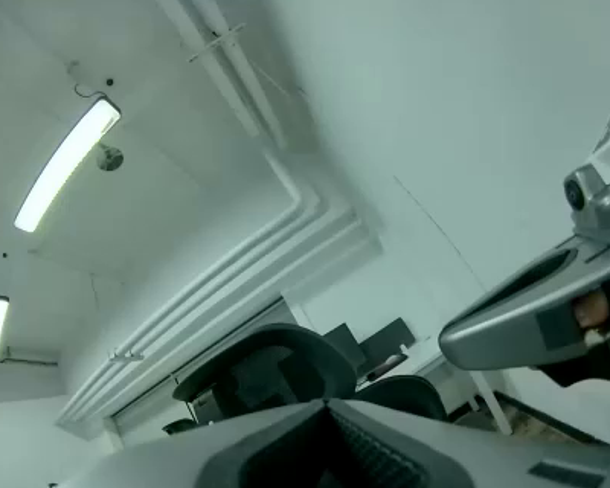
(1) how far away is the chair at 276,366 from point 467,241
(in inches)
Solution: I'd say 39.0 inches.
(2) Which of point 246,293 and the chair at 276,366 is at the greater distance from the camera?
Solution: Point 246,293 is the farther one.
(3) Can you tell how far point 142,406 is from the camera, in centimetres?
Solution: I'd estimate 224.1 centimetres.
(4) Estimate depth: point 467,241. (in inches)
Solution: I'd estimate 35.3 inches.
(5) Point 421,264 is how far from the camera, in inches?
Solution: Approximately 58.5 inches.
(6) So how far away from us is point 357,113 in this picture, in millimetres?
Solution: Maybe 1175 millimetres.
